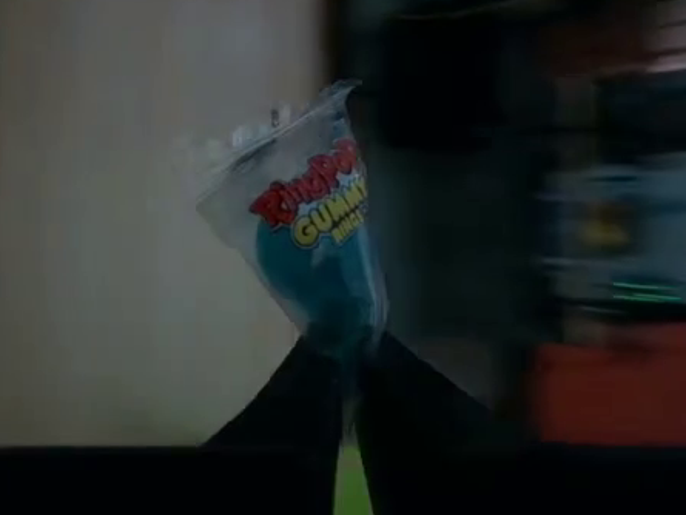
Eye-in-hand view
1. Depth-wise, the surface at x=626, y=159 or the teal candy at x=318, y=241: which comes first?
The teal candy at x=318, y=241, it seems.
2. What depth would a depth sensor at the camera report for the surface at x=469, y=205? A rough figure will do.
Estimated at 2.4 m.
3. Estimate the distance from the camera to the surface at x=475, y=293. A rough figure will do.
2.4 m, roughly.
